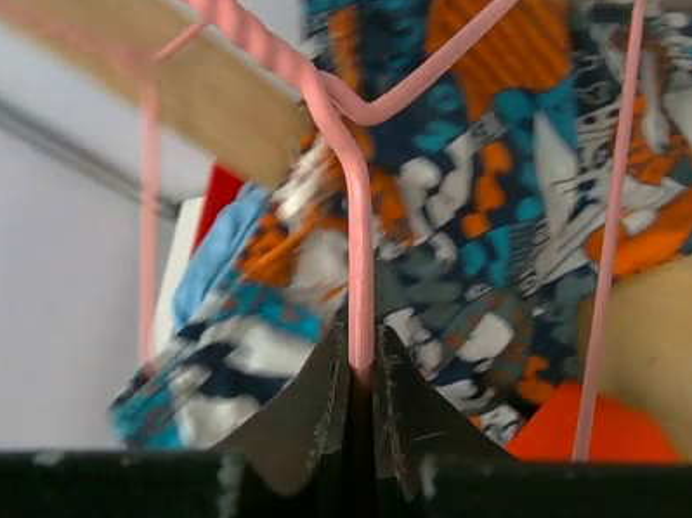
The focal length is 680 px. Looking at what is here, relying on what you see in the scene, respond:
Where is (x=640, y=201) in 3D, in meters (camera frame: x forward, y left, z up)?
(0.586, -0.257, 0.050)

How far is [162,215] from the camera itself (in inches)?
42.30

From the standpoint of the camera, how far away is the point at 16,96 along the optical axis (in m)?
0.819

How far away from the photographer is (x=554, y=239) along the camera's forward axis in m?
0.532

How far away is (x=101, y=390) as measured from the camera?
98.2 centimetres

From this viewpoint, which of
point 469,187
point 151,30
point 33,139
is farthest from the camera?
point 33,139

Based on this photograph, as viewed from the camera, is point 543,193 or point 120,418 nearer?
point 120,418

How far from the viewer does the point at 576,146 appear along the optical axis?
0.512 m

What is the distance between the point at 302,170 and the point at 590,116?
0.267 meters

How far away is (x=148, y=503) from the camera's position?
0.039 m

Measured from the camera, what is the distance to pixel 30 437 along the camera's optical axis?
2.912ft

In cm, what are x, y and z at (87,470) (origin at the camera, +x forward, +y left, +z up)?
(4.0, 1.5, -1.3)

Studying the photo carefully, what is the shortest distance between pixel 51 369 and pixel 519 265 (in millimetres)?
689

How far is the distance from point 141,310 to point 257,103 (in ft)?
2.563

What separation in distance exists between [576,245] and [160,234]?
28.20 inches

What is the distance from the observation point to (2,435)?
0.858 meters

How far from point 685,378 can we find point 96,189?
2.713 ft

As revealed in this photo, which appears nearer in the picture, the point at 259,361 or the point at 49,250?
the point at 259,361

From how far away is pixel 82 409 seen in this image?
37.57 inches

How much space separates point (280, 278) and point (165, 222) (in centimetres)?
77.4

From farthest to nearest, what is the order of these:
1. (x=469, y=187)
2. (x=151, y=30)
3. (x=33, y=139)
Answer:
1. (x=33, y=139)
2. (x=469, y=187)
3. (x=151, y=30)

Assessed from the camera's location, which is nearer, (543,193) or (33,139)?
(543,193)

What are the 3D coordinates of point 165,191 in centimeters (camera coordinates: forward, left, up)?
(99.7, 26.5, 9.8)
